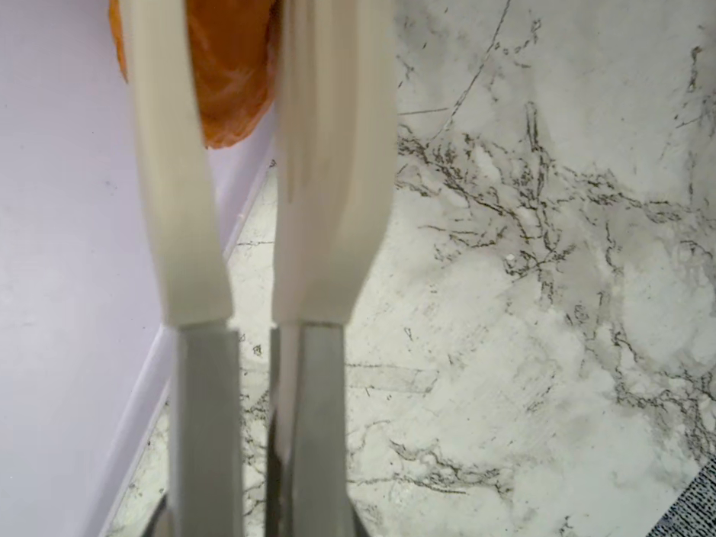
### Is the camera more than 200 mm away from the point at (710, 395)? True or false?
True

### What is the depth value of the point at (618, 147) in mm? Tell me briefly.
The range from the camera to the point at (618, 147) is 253 mm.

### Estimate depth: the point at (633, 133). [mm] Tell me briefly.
In this image, the depth of the point at (633, 133) is roughly 253 mm.

